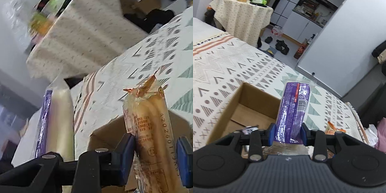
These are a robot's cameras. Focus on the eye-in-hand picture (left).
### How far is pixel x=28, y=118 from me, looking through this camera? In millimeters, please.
I'd estimate 2683 mm.

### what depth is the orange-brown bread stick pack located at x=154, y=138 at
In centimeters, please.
12.9 cm from the camera.

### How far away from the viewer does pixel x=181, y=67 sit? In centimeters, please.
Close to 49.3 cm.

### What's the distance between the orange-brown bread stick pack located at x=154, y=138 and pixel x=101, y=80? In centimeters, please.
74.6 cm

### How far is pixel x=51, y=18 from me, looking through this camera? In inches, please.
Around 43.8 in.

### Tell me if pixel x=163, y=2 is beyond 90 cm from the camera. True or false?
True.

